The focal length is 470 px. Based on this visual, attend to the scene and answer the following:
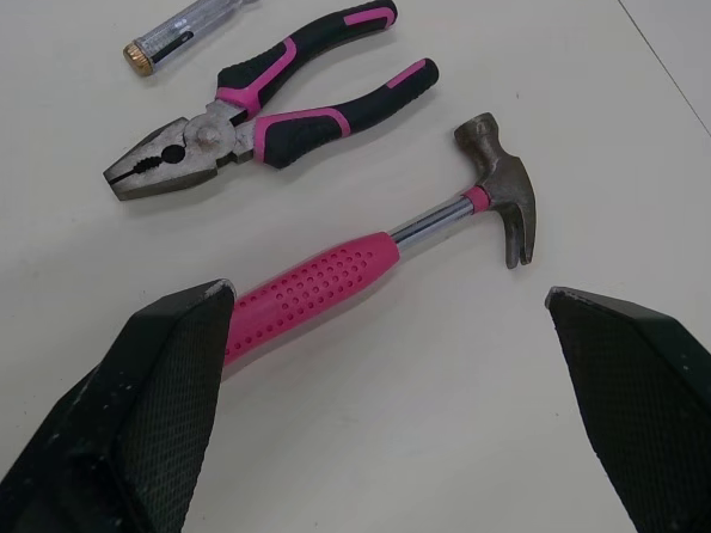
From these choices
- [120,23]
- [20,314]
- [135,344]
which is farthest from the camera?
[120,23]

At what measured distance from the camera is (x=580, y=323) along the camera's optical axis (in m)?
0.089

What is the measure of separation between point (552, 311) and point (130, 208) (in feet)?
0.533

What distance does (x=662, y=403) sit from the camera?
66mm

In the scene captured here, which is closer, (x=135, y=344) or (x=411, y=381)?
(x=135, y=344)

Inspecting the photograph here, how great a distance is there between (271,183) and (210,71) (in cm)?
5.8

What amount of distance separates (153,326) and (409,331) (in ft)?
0.474

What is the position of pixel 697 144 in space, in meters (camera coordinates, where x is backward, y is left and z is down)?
(-0.268, -0.201, -0.072)

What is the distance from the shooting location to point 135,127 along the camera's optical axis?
193mm

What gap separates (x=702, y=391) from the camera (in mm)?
61

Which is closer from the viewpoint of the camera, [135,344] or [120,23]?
[135,344]

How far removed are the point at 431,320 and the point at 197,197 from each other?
0.371 ft

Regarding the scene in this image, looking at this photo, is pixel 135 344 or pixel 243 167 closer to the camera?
pixel 135 344

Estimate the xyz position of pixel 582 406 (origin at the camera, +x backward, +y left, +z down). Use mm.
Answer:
(-89, -44, 27)

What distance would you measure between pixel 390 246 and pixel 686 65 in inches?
9.27

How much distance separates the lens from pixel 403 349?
201mm

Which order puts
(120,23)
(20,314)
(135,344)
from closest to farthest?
(135,344) → (20,314) → (120,23)

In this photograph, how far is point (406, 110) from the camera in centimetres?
22.3

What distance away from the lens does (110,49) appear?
19.7 centimetres

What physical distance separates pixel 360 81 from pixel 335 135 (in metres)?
0.036

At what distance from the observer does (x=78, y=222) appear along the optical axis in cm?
18.1

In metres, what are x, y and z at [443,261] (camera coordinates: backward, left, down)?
(-0.212, -0.040, -0.002)

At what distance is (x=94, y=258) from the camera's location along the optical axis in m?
0.181
